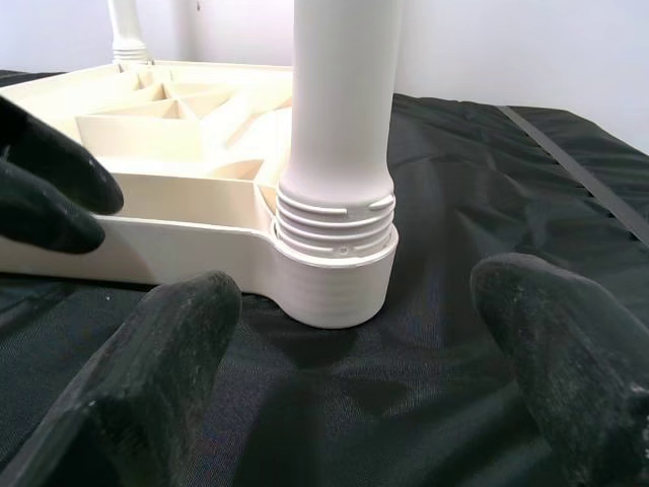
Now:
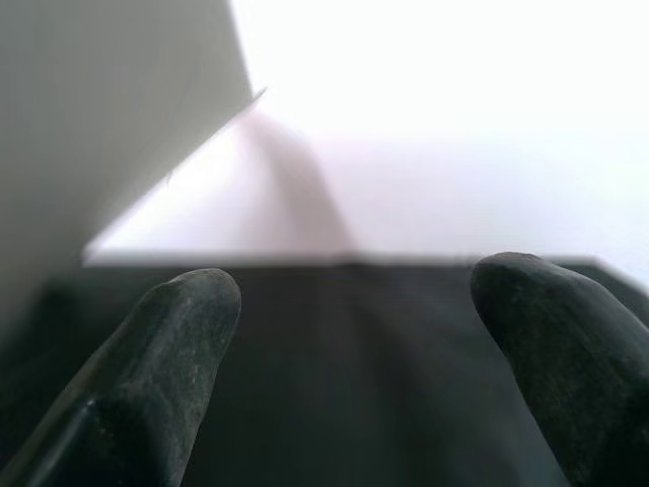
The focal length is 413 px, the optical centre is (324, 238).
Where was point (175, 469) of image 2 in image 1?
on the gripper
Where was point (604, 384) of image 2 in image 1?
on the gripper
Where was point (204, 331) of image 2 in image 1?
on the gripper
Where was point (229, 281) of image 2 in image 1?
on the gripper
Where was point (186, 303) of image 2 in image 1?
on the gripper
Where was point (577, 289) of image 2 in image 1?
on the gripper
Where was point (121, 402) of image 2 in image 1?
on the gripper
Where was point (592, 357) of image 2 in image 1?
on the gripper
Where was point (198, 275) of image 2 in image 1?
on the gripper
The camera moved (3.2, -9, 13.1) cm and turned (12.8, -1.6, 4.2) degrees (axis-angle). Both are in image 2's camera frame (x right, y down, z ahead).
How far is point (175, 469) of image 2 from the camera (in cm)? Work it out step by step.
Same point in image 1: it moves with the camera, so can't triangulate
Estimated depth ≈ 6.9 cm
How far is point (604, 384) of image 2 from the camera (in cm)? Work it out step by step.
Same point in image 1: it moves with the camera, so can't triangulate
Estimated depth ≈ 6.3 cm
